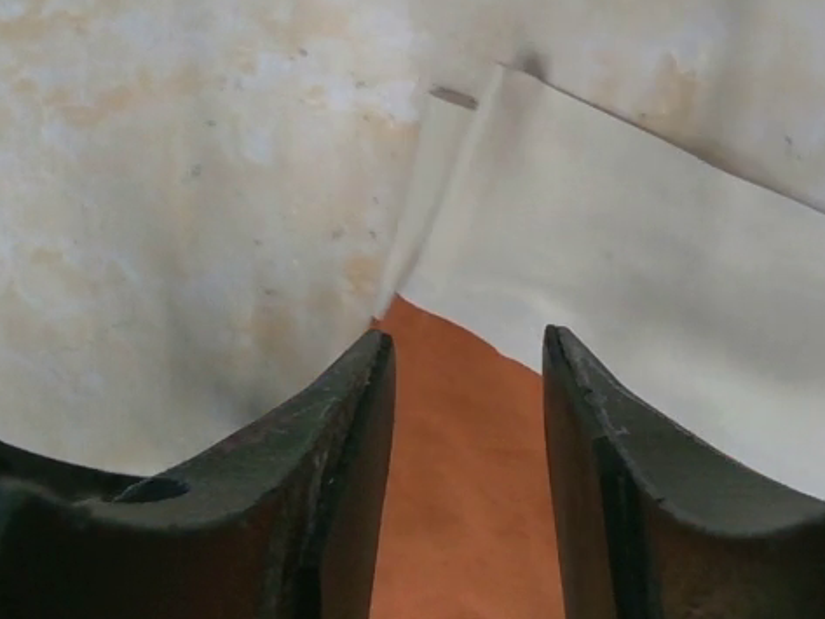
Hooking the pale cream cloth seen at x=799, y=337 and towing it leftward across the picture would take it which way, away from the centre or toward the centre?
1) away from the centre
2) toward the centre
2
Starting at the middle of the photo, does the path to the pale cream cloth seen at x=799, y=337 head towards or away from the left border?
1) away from
2) towards
1
